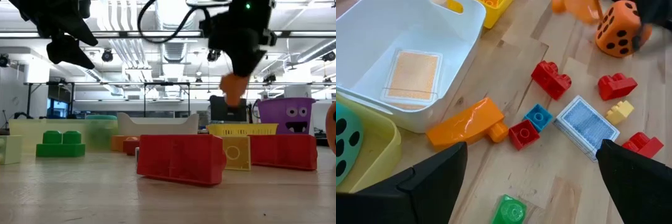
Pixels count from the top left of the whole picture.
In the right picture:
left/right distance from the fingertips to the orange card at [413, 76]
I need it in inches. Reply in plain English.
The arm's lateral step to align the jaws with the orange card at [413, 76] is 5.9 inches to the left.
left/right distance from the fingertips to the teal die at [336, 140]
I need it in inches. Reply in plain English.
The arm's lateral step to align the jaws with the teal die at [336, 140] is 7.2 inches to the left.
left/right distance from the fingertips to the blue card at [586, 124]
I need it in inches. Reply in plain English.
The arm's lateral step to align the jaws with the blue card at [586, 124] is 4.0 inches to the right.
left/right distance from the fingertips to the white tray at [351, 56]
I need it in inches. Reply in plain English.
The arm's lateral step to align the jaws with the white tray at [351, 56] is 8.6 inches to the left.
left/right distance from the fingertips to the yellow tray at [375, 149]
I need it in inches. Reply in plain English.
The arm's lateral step to align the jaws with the yellow tray at [375, 149] is 7.1 inches to the left.
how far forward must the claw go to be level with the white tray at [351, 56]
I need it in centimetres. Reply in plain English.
Looking down the gripper's axis, the fingertips are behind the white tray at [351, 56] by 16.5 centimetres.
